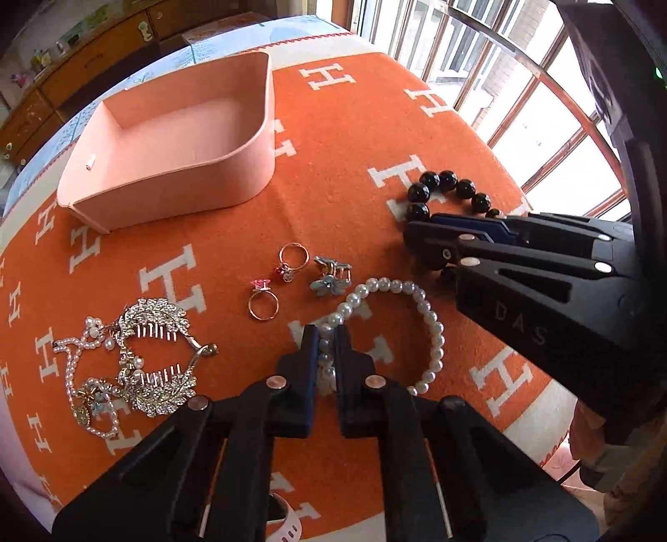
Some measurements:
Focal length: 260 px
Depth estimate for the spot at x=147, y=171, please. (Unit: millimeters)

about 169 mm

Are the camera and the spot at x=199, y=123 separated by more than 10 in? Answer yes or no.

no

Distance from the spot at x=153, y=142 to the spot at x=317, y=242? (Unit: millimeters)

about 185 mm

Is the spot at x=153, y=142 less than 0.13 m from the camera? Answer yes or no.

no

